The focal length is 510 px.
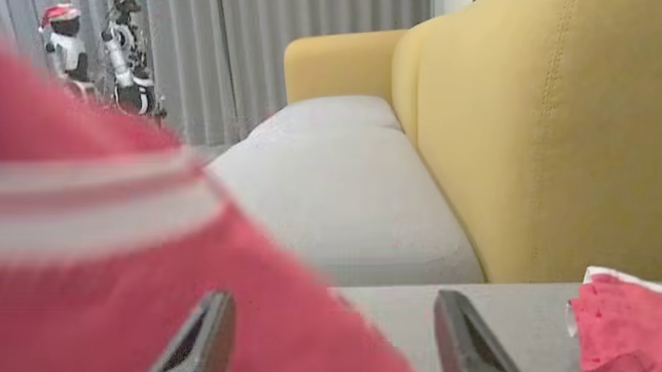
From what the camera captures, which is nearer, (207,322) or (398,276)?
(207,322)

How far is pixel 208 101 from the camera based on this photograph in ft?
12.493

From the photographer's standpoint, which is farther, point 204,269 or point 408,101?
point 408,101

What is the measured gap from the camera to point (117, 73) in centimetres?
287.8

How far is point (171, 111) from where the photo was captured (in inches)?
150.45

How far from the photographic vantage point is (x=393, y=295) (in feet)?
1.484

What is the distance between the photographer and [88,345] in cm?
15.2

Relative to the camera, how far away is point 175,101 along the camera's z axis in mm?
3813

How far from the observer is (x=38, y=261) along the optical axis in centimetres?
15.1

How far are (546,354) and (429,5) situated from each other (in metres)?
3.546

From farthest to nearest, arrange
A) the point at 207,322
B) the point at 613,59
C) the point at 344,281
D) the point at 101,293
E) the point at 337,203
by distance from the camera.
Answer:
1. the point at 337,203
2. the point at 344,281
3. the point at 613,59
4. the point at 101,293
5. the point at 207,322

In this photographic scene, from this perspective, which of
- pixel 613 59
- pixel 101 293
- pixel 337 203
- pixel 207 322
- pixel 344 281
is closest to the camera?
pixel 207 322

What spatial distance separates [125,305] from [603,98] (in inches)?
20.54

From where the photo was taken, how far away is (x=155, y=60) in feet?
12.325

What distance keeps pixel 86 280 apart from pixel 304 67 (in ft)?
9.338

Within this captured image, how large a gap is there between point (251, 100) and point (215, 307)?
12.440ft

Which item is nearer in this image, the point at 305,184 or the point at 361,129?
the point at 305,184

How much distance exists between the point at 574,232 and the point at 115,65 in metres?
2.790

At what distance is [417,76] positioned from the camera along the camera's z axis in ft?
5.484

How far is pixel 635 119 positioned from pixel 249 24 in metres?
3.426

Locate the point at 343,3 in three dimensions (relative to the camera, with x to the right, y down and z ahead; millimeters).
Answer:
(85, -1208, 3617)

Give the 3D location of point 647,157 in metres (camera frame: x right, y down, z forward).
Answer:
(0.330, -0.029, 0.537)

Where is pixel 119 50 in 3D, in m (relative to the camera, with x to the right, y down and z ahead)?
(-1.136, -0.719, 2.849)
